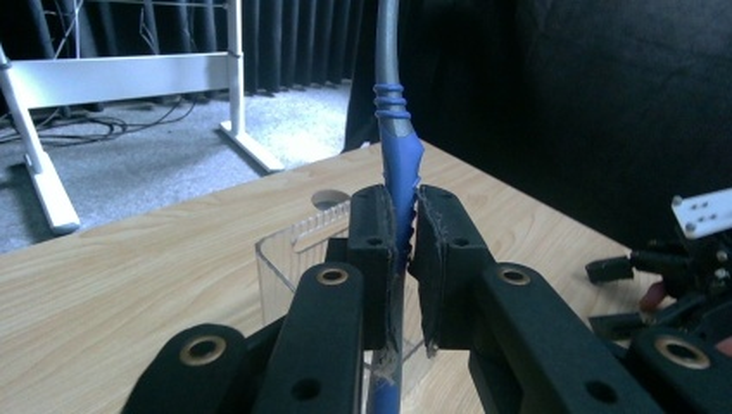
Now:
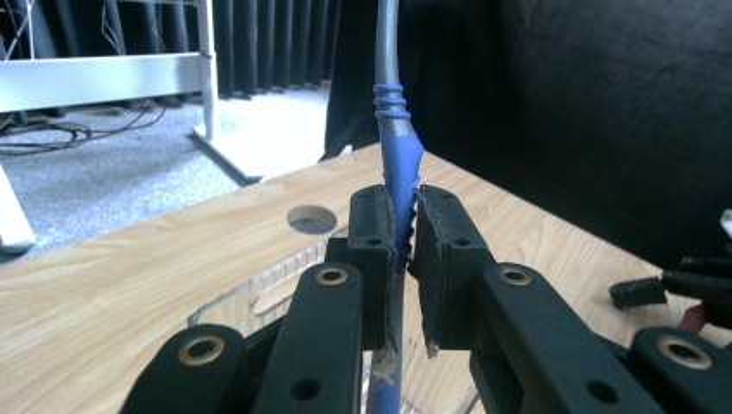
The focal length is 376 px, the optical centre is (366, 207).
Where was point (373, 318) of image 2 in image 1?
on the gripper
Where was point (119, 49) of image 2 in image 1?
[155, 48]
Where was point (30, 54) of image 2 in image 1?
[76, 53]
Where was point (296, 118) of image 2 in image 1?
[316, 114]
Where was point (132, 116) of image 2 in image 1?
[163, 111]
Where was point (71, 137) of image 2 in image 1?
[108, 130]
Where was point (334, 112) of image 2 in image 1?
[354, 109]
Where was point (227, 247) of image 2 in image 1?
[262, 220]
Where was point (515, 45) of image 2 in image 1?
[529, 48]
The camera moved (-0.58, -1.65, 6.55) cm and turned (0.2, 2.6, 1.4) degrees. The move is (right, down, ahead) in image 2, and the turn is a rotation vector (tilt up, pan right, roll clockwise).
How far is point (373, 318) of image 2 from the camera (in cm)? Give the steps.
Same point in image 1: it moves with the camera, so can't triangulate
Depth by eye ≈ 8.2 cm
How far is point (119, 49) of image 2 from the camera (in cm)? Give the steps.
Same point in image 1: (155, 48)
Lens distortion: small
With the camera's turn undone = (155, 48) rotated by (-0.2, -2.6, -1.4) degrees = (128, 51)
Parallax in x = 128 - 119 = 9 px, too small to triangulate
Depth by eye ≈ 167.9 cm
